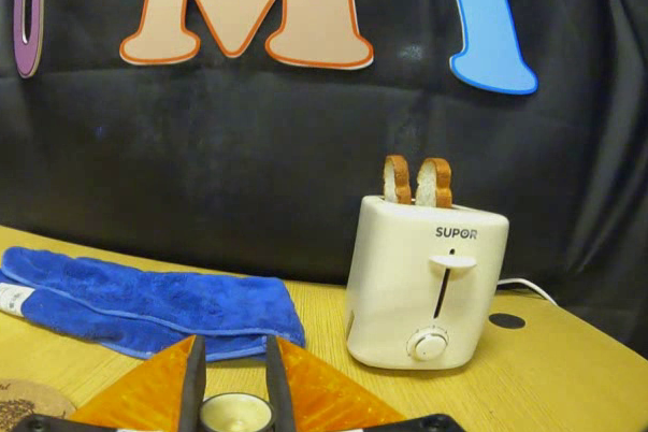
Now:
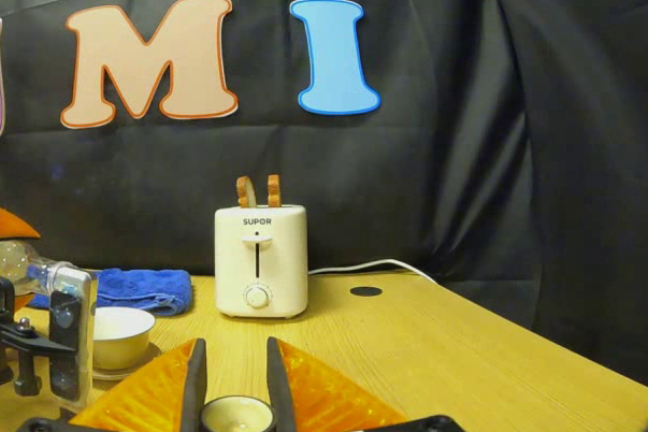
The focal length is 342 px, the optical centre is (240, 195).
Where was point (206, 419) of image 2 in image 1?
on the gripper
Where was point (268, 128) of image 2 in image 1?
[409, 93]
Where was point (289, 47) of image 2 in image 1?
[435, 0]
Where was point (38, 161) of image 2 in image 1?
[80, 109]
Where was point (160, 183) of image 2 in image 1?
[256, 152]
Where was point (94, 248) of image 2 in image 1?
[145, 234]
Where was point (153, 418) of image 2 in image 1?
on the gripper
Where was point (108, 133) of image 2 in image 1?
[184, 75]
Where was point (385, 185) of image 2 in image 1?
[535, 188]
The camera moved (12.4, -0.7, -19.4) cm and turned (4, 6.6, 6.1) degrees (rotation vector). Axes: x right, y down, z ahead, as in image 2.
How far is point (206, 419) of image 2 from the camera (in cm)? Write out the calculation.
In image 1: it moves with the camera, so can't triangulate
Depth by eye ≈ 8.8 cm
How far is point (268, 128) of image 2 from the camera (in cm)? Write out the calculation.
In image 1: (409, 93)
Lens distortion: too large to triangulate
Depth by eye ≈ 65.6 cm
